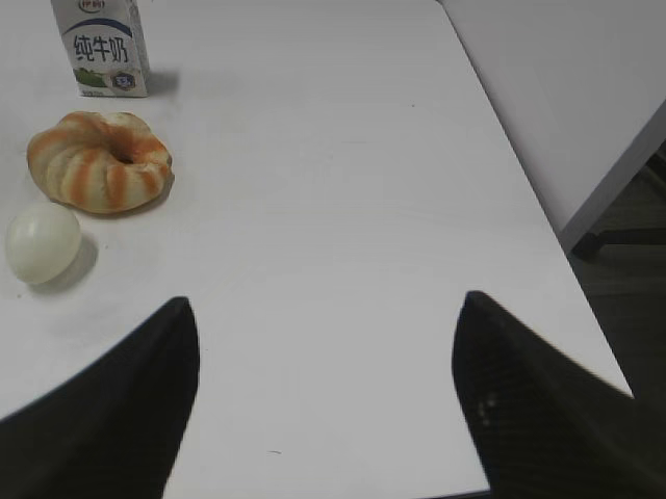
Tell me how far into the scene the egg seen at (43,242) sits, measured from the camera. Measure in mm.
Its depth is about 350 millimeters.
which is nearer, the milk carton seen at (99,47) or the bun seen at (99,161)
That would be the bun.
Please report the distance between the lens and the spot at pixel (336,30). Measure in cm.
Approximately 63.6 centimeters.
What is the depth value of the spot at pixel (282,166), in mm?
Estimated at 483 millimeters.
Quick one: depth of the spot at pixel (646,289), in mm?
Approximately 1386 millimeters.
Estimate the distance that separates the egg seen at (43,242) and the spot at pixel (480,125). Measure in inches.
It's about 16.0 inches.
